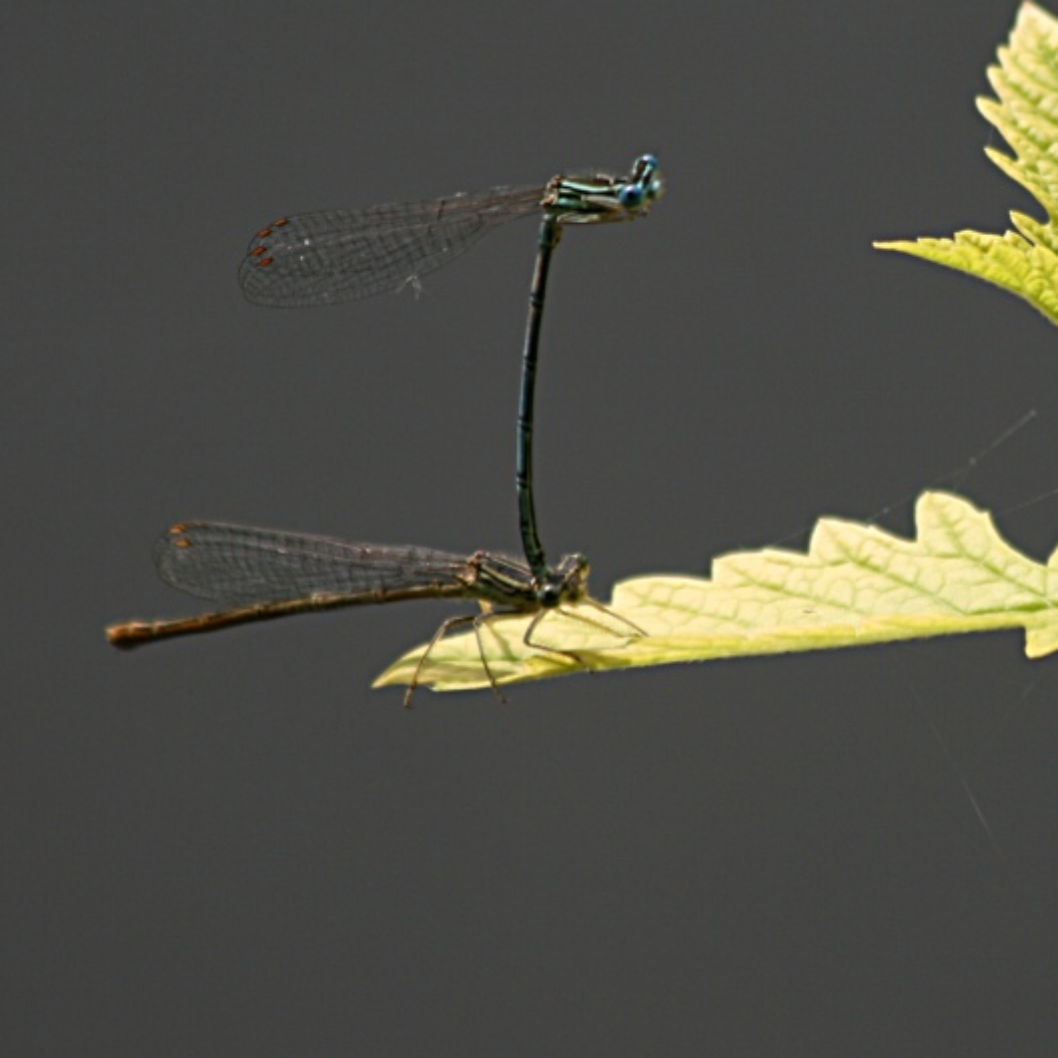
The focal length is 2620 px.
### Between point (299, 289) and the lower damselfly located at (353, 582), how far is it?
Options: 0.037 meters | 0.018 meters
0.037 meters

### Please report the distance between the lens and point (1010, 97).
Options: 0.037 meters | 0.320 meters | 0.155 meters | 0.075 meters
0.155 meters

### Of point (866, 568) and point (299, 289), which one is farther from the camera?
Options: point (866, 568) | point (299, 289)
point (299, 289)

